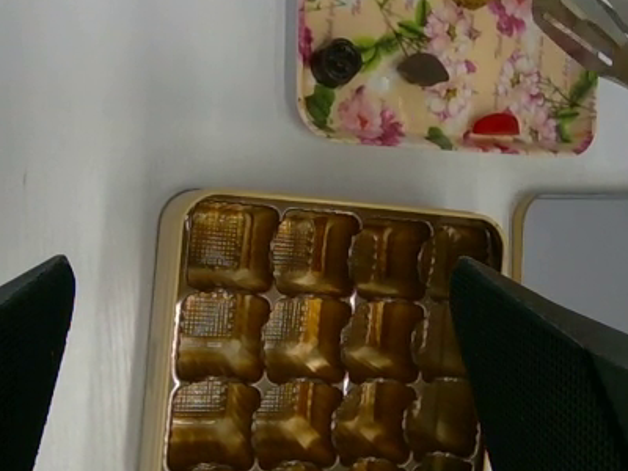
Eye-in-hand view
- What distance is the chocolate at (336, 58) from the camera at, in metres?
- 0.339 m
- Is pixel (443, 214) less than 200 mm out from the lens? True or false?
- False
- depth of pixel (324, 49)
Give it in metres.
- 0.337 m
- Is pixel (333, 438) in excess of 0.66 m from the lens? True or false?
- False
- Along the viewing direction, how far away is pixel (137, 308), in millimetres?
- 322 mm
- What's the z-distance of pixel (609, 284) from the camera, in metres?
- 0.445 m
